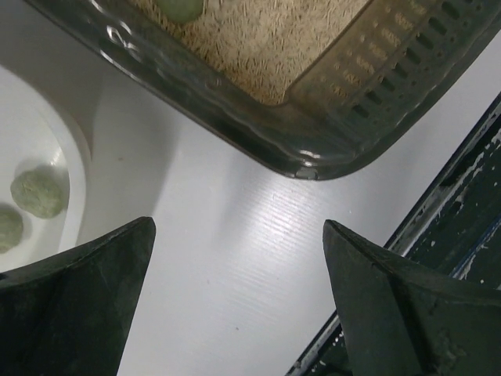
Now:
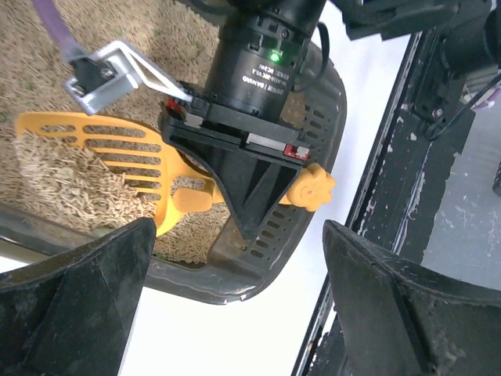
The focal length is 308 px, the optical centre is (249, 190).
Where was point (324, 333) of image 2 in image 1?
hidden
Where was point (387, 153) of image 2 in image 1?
out of view
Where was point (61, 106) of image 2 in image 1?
out of view
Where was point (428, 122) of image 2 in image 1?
out of view
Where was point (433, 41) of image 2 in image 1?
out of view
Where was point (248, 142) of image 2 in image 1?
out of view
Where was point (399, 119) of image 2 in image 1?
out of view
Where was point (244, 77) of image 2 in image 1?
out of view
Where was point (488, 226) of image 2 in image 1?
out of view
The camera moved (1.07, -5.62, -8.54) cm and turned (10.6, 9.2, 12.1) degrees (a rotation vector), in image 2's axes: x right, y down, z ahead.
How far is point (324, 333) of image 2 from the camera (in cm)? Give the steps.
In image 1: hidden, so can't triangulate
Depth ≈ 38.5 cm
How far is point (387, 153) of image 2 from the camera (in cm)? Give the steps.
In image 1: out of view, so can't triangulate
Depth ≈ 39.8 cm
